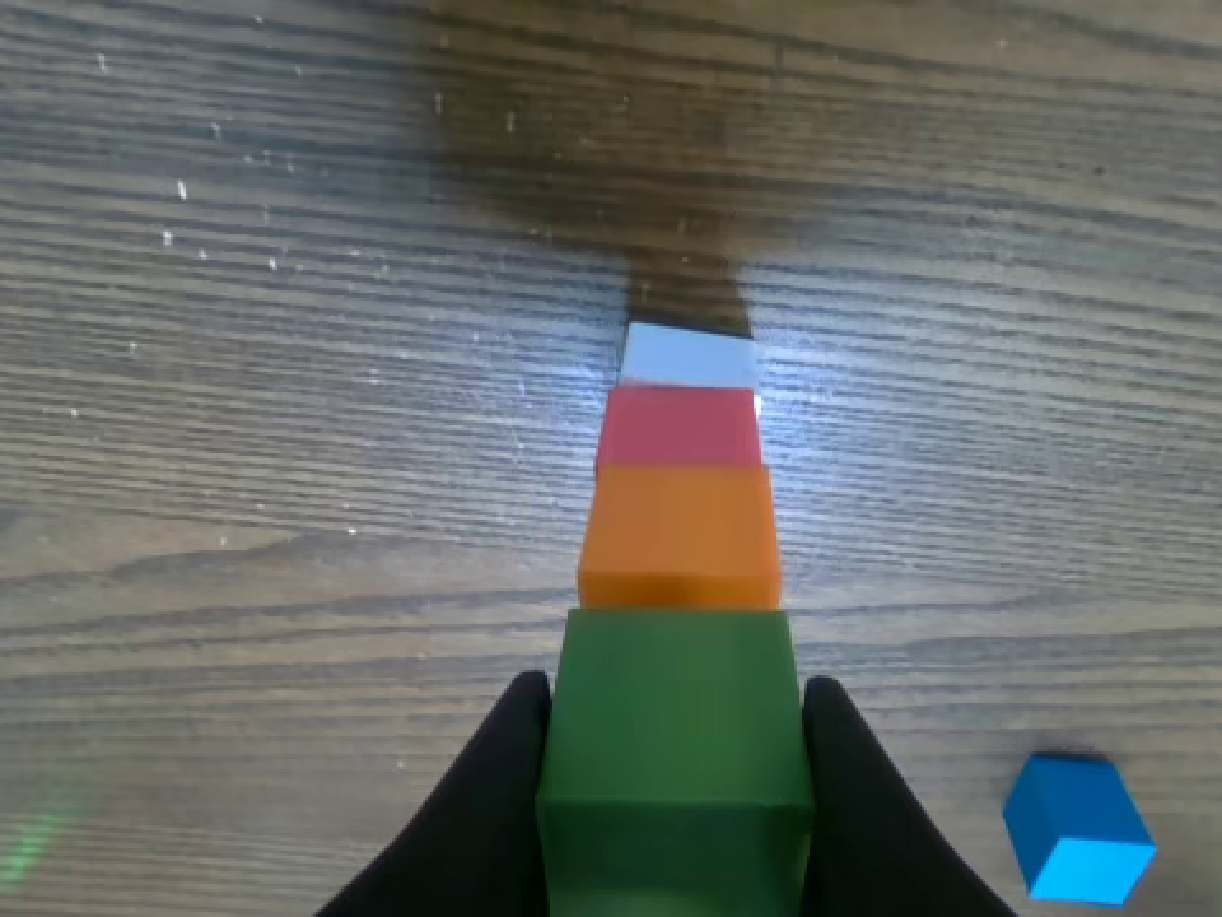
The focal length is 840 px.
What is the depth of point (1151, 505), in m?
0.19
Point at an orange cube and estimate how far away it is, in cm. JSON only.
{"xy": [683, 520], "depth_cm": 11.6}
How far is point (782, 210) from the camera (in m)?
0.16
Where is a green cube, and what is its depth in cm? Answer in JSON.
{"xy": [678, 773], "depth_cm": 7.8}
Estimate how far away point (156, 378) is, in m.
0.18
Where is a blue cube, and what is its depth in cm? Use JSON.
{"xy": [1085, 849], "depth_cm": 21.1}
